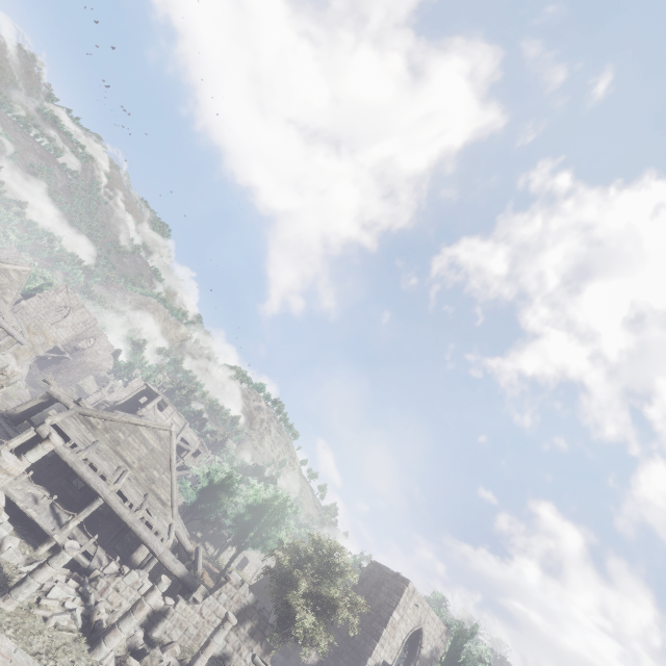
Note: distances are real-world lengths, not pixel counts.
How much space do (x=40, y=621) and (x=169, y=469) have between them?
8938 millimetres

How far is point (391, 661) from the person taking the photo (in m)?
21.9

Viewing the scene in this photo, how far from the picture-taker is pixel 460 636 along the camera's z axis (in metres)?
25.9

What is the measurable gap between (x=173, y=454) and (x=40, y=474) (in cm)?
614

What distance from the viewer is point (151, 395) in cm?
4372

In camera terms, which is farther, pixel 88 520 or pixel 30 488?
pixel 88 520

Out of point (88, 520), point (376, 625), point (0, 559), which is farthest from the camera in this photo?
point (376, 625)

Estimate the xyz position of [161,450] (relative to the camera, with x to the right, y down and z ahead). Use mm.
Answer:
(-10313, 7053, 20062)

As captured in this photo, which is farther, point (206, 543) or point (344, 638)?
point (206, 543)

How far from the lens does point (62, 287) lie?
1660 inches

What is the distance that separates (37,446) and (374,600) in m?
23.9

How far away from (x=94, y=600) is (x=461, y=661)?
81.3 feet

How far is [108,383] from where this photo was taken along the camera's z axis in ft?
207

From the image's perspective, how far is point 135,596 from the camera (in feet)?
47.6

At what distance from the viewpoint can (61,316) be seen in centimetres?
4609

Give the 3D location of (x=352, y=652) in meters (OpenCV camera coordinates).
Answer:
(1.27, 21.11, 21.97)

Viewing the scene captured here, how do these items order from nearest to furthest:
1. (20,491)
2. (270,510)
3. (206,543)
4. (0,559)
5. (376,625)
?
(0,559) → (20,491) → (376,625) → (270,510) → (206,543)

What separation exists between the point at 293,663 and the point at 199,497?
560 inches

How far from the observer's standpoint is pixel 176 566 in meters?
17.3

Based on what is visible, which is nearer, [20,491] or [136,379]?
[20,491]

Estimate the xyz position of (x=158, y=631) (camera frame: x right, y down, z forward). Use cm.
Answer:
(-773, 1322, 1477)

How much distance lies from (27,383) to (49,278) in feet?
49.2

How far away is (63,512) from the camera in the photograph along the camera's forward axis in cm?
1681
